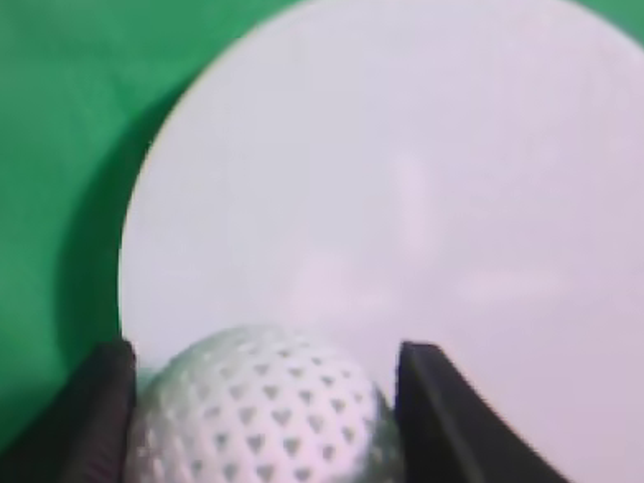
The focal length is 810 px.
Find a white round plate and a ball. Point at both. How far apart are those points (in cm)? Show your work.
White round plate: pixel (442, 157), depth: about 16.0 cm
Ball: pixel (266, 457), depth: about 9.6 cm
Offset across the image: about 5.2 cm
Depth offset = 16.0 - 9.6 = 6.4 cm
Straight-line distance = sqrt(offset across the image^2 + depth offset^2) = sqrt(5.2^2 + 6.4^2) = 8.2 cm
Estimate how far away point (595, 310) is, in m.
0.159
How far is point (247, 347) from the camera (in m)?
0.107
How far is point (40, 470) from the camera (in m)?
0.083
